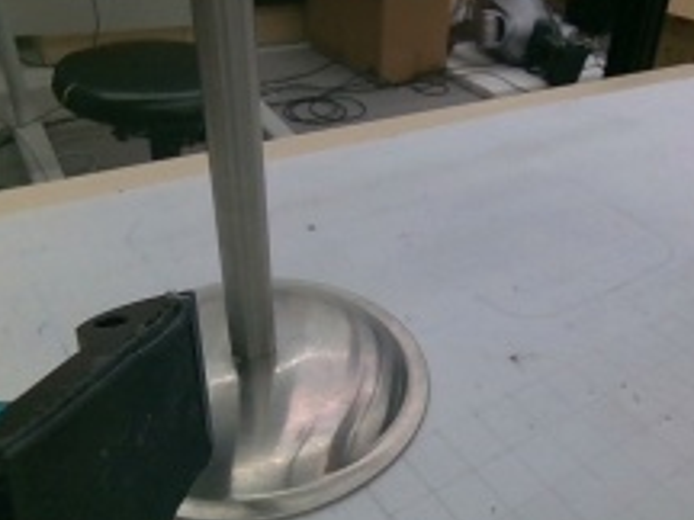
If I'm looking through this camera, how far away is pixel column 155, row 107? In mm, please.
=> Looks like 1173 mm.
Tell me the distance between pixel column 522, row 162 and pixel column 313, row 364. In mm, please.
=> It comes to 271 mm.
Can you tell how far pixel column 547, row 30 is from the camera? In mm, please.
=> About 2487 mm.
